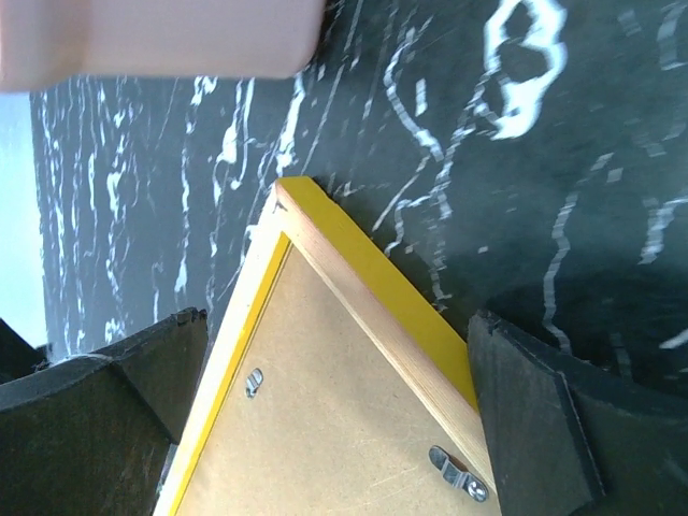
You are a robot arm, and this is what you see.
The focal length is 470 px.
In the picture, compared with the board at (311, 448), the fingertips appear higher.
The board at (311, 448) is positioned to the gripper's left.
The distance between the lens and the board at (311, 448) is 22.5 cm.
